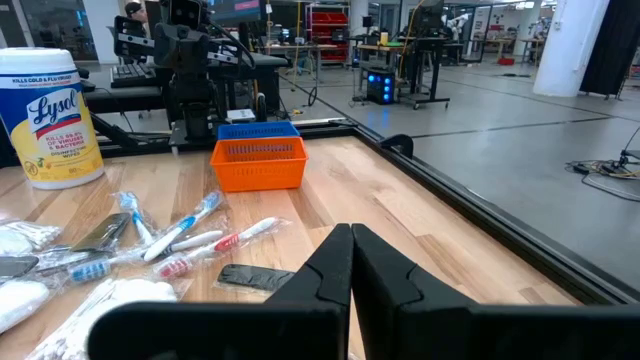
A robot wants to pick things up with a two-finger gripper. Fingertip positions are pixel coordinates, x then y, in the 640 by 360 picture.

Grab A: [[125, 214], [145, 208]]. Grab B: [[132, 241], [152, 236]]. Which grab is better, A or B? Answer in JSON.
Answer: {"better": "A", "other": "off_balance"}

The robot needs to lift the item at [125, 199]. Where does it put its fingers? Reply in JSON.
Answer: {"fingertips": [[124, 220], [150, 213]]}

